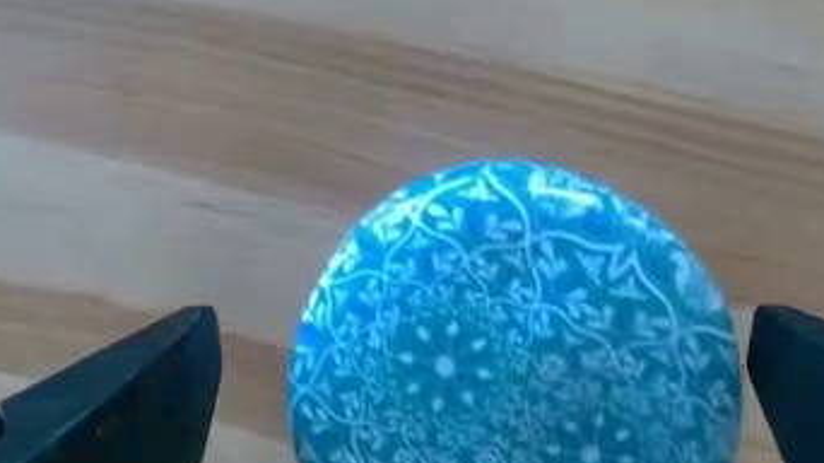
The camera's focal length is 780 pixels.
relative position of the pale blue candle stick holder at (521, 379) wrt fingertips in gripper coords
Answer in mm.

Right by 2 mm, down by 2 mm and back by 9 mm

